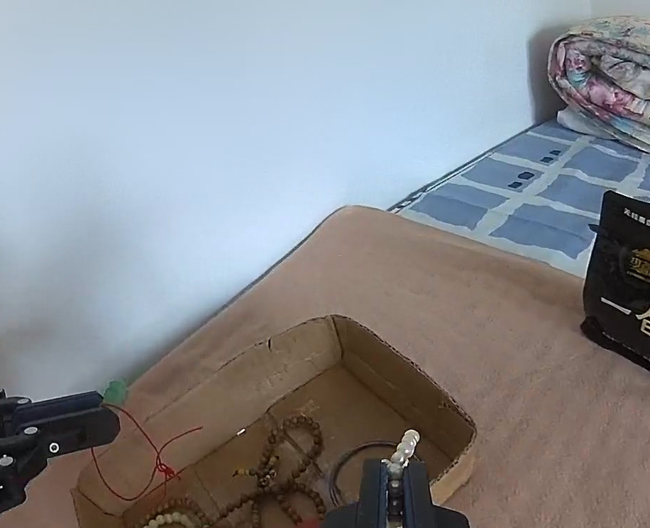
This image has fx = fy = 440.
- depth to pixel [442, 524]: 7.7cm
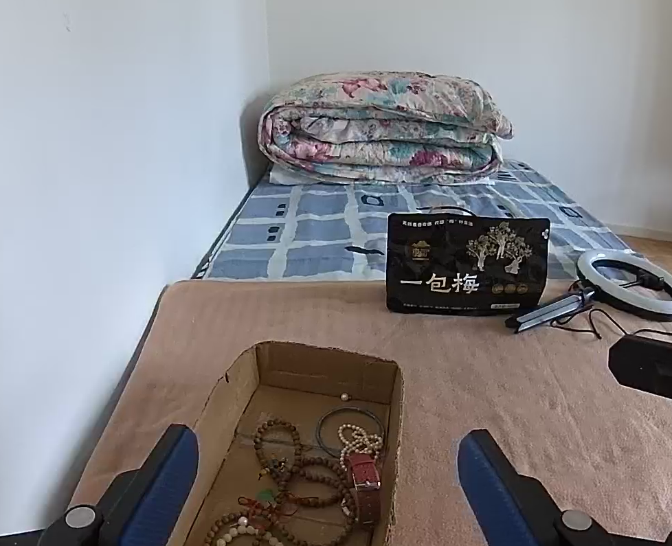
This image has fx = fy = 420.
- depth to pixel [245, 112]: 117.1cm
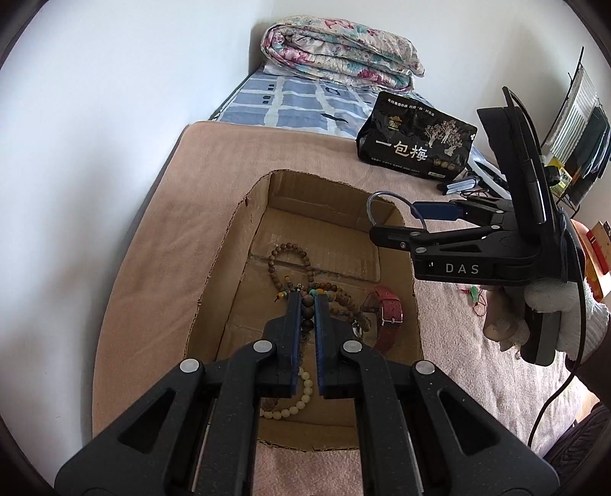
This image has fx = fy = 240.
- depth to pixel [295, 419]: 16.1cm
